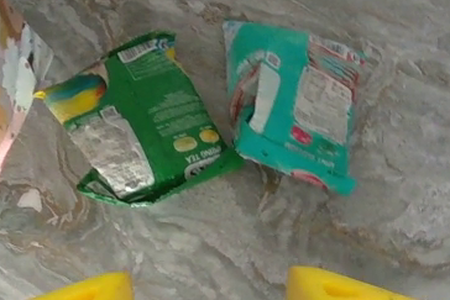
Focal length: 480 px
Determine if the green packet at <131, 110> sits right or left of the teal packet at <293, 79> in the picture. -> Left.
Would advancing the gripper 50 cm along its pointing direction carry the fingertips beyond the point level with the teal packet at <293, 79>? Reply YES or NO. -> YES.
